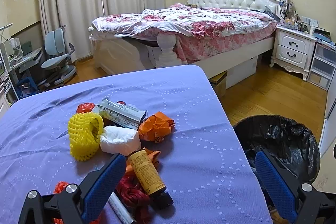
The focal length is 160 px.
Query: Length of the straight line joining the orange wrapper at (x=155, y=127) and the desk chair at (x=57, y=54)? Use metres.
Result: 2.56
Query: Could you check which is nearer to the camera, the desk chair at (x=57, y=54) or the small tube at (x=121, y=209)?
Result: small tube
Query: how far away is the purple table at (x=209, y=142) from the camera in this shot
Use metres.
Result: 0.23
